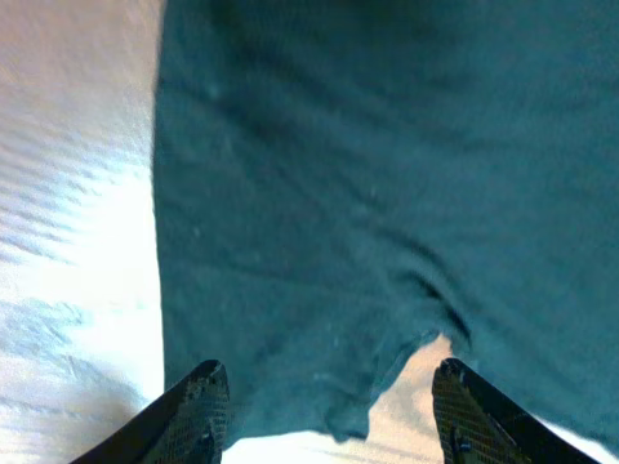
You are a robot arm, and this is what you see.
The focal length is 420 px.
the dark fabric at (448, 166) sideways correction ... 2.4 in right
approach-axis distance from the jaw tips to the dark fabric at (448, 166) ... 5.7 in
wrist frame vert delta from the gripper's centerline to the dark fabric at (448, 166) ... 0.2 in up
